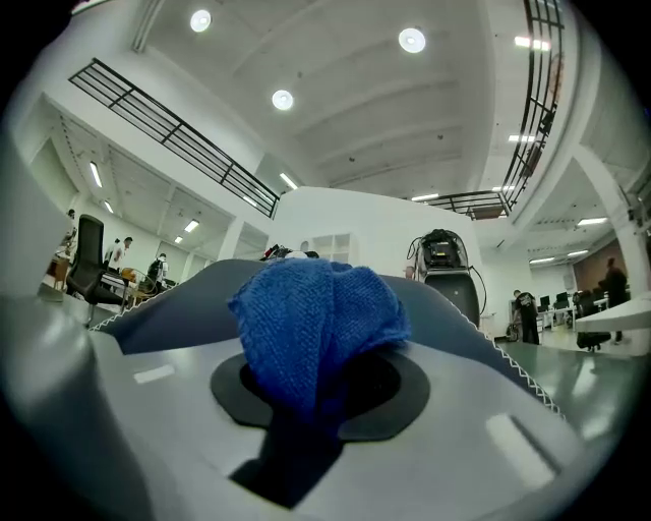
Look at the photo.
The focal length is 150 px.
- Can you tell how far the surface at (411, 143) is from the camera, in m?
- About 4.00 m
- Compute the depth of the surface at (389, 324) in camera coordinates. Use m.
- About 0.08 m
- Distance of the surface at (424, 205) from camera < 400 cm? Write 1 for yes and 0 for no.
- 1
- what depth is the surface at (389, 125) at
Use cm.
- About 367 cm
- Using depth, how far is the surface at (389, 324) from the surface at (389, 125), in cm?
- About 572 cm
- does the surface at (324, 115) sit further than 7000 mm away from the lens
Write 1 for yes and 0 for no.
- 0
